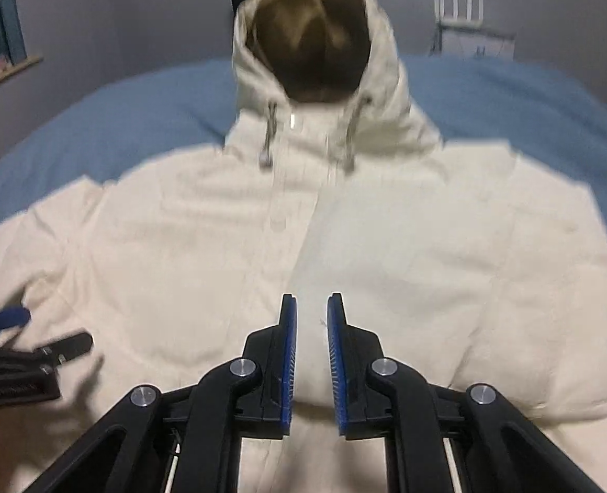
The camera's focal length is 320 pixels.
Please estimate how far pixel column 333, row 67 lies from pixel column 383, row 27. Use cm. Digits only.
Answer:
13.7
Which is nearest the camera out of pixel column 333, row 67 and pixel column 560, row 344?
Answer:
pixel column 560, row 344
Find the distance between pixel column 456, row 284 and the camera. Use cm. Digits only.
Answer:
19.3
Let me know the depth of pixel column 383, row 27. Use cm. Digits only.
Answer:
29.7
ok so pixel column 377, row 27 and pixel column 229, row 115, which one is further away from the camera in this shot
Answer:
pixel column 229, row 115
